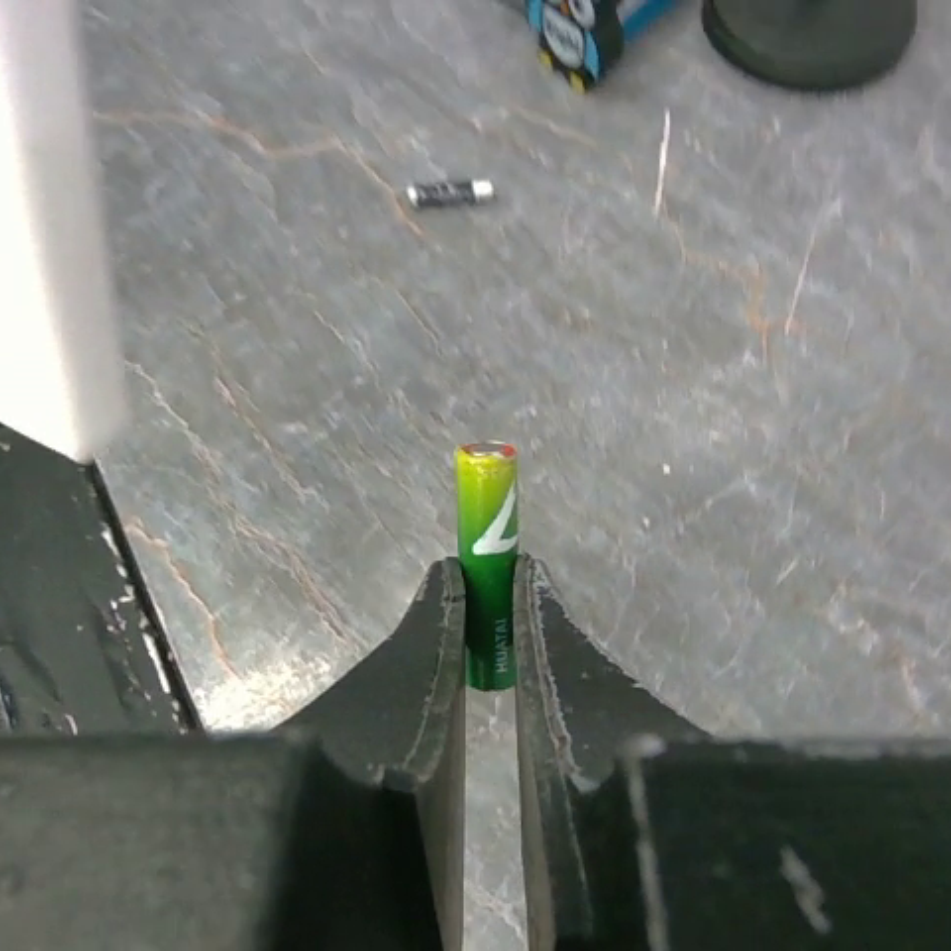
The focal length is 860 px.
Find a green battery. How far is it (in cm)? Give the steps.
Location: (484, 460)
Edge pixels: (486, 442), (486, 690)
Span in the image = 690 − 442 = 248 px
Physical span ≈ 3.7 cm
Distance = focal length × physical span ÷ span in the image = 860 × 3.7 ÷ 248 = 12.8 cm
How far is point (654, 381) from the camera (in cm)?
39.1
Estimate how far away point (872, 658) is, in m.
0.34
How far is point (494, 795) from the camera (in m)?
0.32
